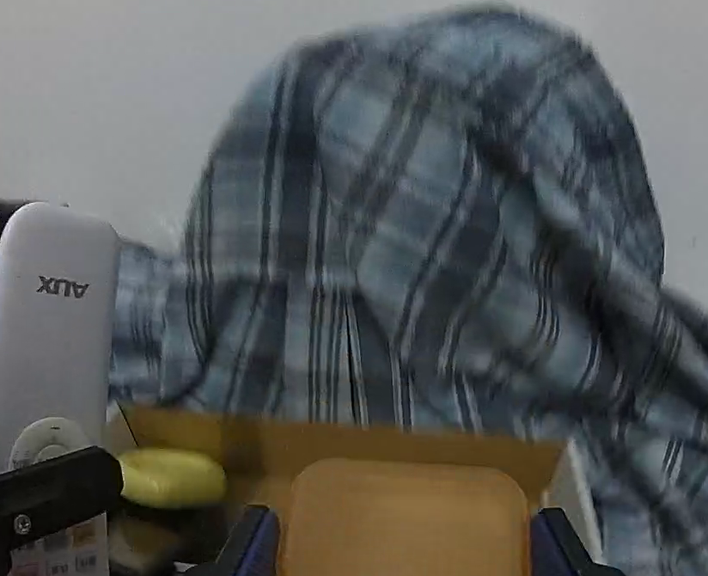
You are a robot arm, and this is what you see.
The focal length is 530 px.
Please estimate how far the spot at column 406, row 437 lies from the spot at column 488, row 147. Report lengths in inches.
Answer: Looks like 5 in.
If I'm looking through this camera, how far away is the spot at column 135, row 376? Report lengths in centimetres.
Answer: 32 cm, roughly.
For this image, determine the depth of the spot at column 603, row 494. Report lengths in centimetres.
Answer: Roughly 22 cm from the viewpoint.
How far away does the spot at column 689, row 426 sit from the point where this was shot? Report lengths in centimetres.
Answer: It's about 22 cm away.
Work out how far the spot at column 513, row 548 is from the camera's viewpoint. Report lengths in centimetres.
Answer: Maybe 10 cm.
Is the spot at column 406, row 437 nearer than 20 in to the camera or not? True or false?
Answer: True.
